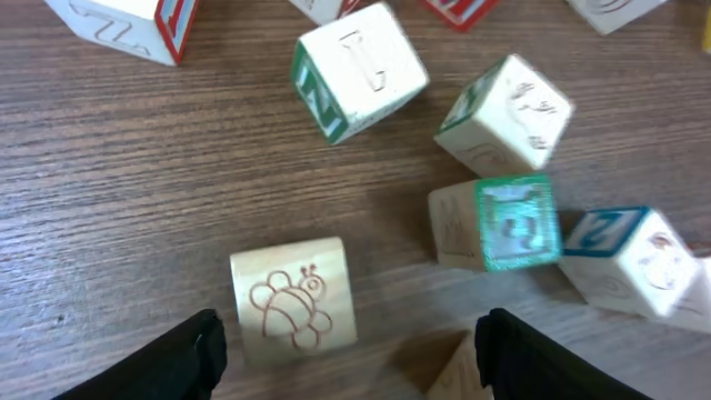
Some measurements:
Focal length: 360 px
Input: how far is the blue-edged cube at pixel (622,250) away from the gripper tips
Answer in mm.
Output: about 104 mm
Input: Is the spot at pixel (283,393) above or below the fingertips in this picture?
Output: below
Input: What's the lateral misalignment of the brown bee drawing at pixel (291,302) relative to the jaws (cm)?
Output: left: 1.7 cm
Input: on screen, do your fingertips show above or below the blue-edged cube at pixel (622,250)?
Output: below
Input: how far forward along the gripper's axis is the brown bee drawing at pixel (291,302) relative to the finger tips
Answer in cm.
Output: about 0.5 cm
